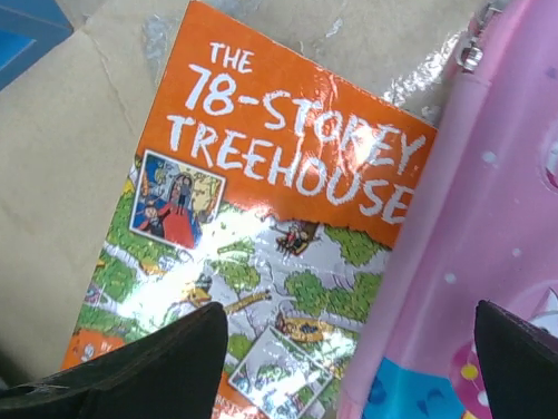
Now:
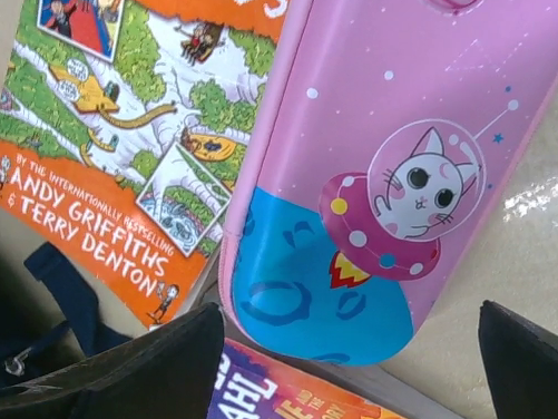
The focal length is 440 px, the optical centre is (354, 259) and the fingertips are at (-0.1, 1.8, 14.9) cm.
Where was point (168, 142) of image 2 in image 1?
[262, 326]
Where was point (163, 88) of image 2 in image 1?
[257, 278]
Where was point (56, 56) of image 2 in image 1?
[147, 254]
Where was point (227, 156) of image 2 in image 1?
[324, 337]
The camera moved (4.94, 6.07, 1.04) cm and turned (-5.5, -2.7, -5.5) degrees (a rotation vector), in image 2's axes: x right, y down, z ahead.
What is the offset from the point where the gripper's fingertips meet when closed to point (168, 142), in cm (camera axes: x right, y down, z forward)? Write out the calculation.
Match in image 1: (262, 326)
Lens distortion: small
Without the rotation = (262, 326) rotated by (5.5, 2.7, 5.5) degrees = (280, 275)
Disparity in y = 275 - 142 = 133 px
Pixels from centre = 275 - 259 = 16 px
Depth = (focal length · move down - pixels from centre · move ahead) / disparity = (440 · 6.07 - 16 · 1.04) / 133 = (2670.8 - 16.64) / 133 = 2654.16 / 133 = 20.0 cm
Right of the camera = (x - centre x) · depth / focal length = (168 - 354) · 20.0 / 440 = -8.5 cm
Down from the camera = (y - centre y) · depth / focal length = (142 - 259) · 20.0 / 440 = -5.3 cm
Offset = (right, down, depth) - fingertips = (-8.5, -5.3, 20.0) - (-0.1, 1.8, 14.9) = (-8.4, -7.1, 5.1) cm
Between the fingers? no
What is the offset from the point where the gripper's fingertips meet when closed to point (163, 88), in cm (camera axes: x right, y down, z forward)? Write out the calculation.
Match in image 1: (257, 278)
Lens distortion: small
Without the rotation = (257, 278) rotated by (5.5, 2.7, 5.5) degrees = (279, 227)
Disparity in y = 227 - 88 = 139 px
Pixels from centre = 227 - 259 = -32 px
Depth = (focal length · move down - pixels from centre · move ahead) / disparity = (440 · 6.07 - (-32) · 1.04) / 139 = (2670.8 - (-33.28)) / 139 = 2704.08 / 139 = 19.5 cm
Right of the camera = (x - centre x) · depth / focal length = (163 - 354) · 19.5 / 440 = -8.5 cm
Down from the camera = (y - centre y) · depth / focal length = (88 - 259) · 19.5 / 440 = -7.6 cm
Offset = (right, down, depth) - fingertips = (-8.5, -7.6, 19.5) - (-0.1, 1.8, 14.9) = (-8.4, -9.4, 4.6) cm
Between the fingers? no
